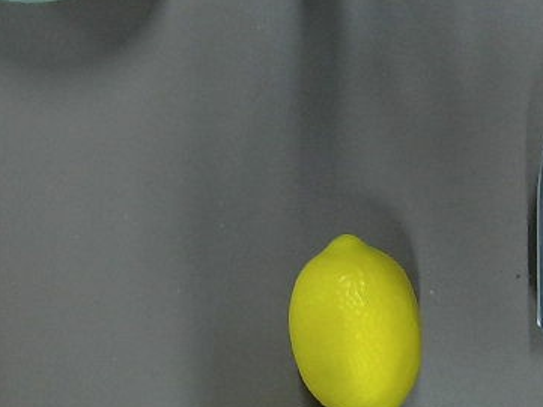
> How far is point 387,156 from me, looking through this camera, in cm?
Approximately 37.7 cm.
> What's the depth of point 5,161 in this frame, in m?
Approximately 0.418 m.
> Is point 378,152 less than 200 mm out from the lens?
No.
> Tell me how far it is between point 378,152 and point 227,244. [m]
Approximately 0.098 m.
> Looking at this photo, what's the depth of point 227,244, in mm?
Approximately 391 mm.
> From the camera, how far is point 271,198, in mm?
Approximately 388 mm.
